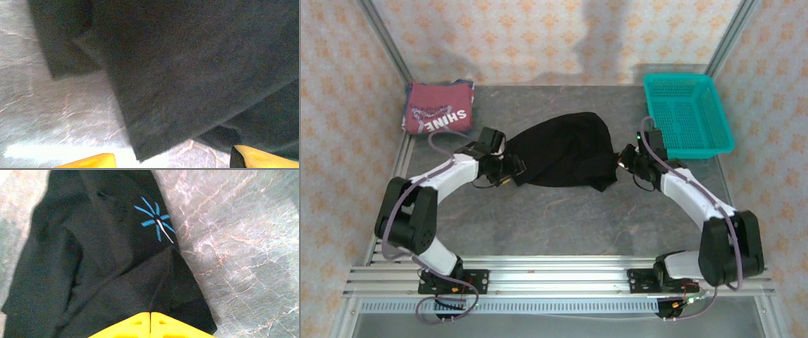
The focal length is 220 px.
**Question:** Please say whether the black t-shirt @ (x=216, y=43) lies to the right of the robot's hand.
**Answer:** yep

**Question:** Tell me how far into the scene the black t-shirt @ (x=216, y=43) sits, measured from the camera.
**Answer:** roughly 5.8 inches

